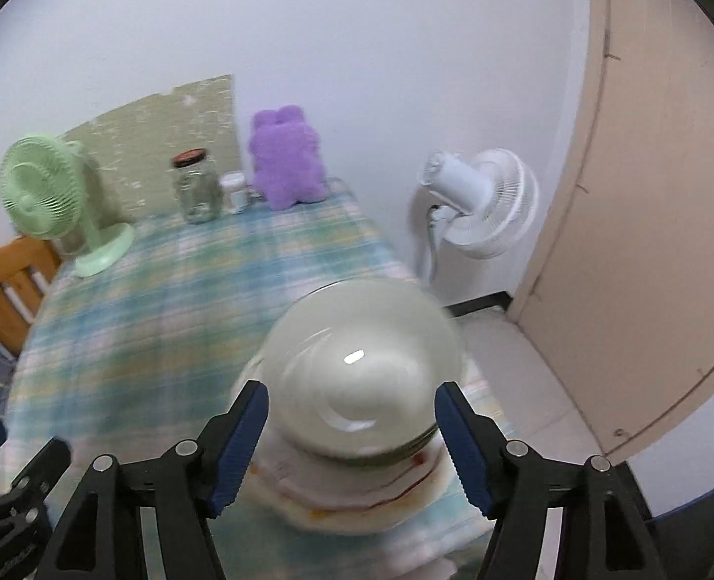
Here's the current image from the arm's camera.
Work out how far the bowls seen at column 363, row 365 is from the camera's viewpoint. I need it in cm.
21
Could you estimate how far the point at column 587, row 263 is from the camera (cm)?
86
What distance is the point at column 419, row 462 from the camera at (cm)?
20
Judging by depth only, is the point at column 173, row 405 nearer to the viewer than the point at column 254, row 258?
Yep
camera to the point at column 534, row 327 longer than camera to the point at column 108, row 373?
Yep
